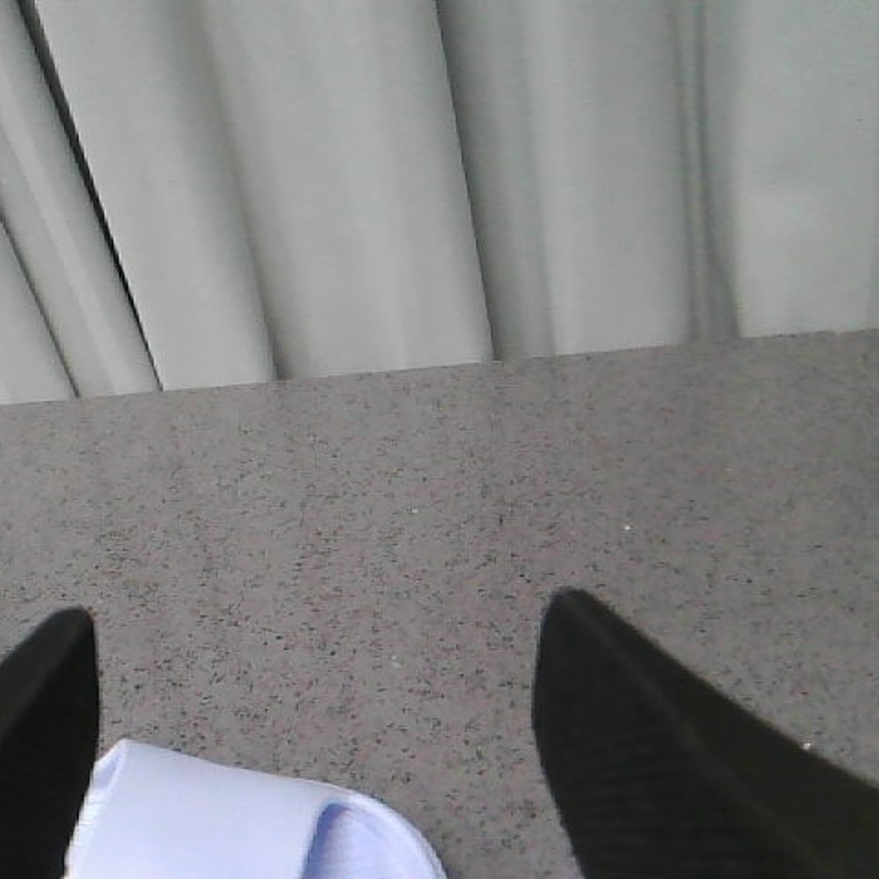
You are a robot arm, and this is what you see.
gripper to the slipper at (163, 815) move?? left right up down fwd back 5.3cm to the left, then 17.0cm down, then 14.9cm forward.
